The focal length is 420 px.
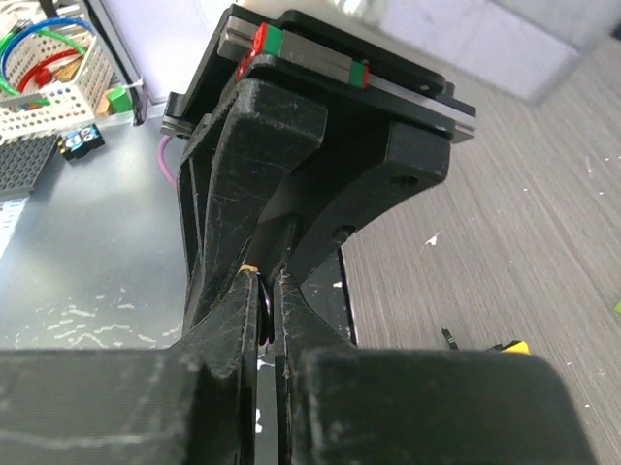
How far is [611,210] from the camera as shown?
0.462 m

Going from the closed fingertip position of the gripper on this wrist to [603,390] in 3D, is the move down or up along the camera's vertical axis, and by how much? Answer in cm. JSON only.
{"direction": "down", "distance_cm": 11.2}

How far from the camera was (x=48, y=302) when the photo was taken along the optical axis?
488mm

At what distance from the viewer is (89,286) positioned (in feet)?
1.622

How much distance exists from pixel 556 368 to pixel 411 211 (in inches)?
8.32

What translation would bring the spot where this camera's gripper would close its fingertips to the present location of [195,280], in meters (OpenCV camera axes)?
(-0.031, 0.002, 0.019)

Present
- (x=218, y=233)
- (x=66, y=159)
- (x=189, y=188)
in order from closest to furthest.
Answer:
(x=218, y=233) → (x=189, y=188) → (x=66, y=159)

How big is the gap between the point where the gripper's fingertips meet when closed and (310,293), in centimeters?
30.7

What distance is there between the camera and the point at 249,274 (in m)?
0.138

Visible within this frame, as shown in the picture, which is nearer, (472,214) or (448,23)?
(448,23)

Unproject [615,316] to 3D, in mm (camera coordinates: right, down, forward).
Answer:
(271, 75, 395)

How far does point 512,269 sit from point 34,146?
29.10 inches

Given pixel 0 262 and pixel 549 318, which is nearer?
pixel 549 318

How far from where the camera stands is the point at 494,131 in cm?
56.2

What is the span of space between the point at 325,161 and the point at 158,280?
1.326 feet

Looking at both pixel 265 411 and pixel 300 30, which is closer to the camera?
pixel 300 30

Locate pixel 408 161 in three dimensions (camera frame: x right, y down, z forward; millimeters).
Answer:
(25, -18, 111)

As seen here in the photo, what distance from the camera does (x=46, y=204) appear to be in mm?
604

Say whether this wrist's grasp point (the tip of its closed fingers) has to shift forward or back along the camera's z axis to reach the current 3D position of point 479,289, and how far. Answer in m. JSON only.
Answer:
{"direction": "forward", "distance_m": 0.279}

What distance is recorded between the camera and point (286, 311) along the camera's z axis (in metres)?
0.104

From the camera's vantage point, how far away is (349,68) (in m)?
0.104

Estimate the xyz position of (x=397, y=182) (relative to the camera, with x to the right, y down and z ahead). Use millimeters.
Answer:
(24, -14, 121)

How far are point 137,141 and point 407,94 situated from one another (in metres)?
0.644

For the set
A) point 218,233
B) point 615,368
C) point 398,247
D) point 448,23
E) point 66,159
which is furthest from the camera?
point 66,159

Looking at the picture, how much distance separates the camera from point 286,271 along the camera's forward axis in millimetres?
144

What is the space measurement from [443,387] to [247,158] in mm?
87

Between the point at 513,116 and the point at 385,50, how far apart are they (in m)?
0.537
